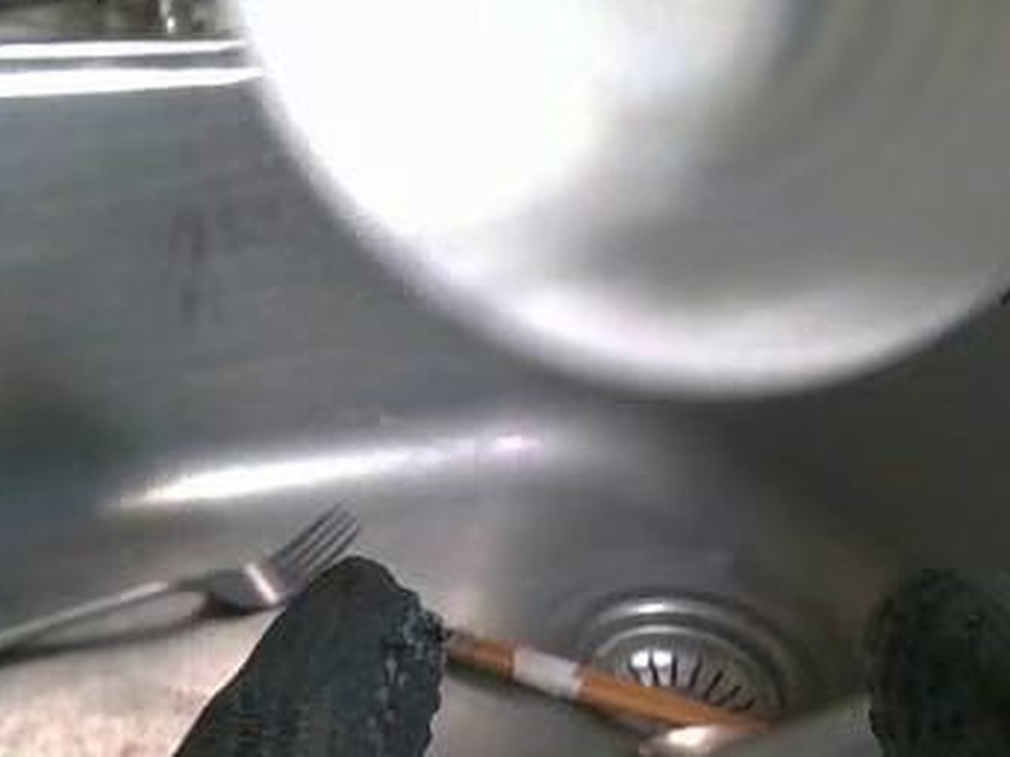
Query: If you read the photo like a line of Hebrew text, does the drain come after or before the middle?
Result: Before
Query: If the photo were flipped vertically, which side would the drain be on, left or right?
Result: Right
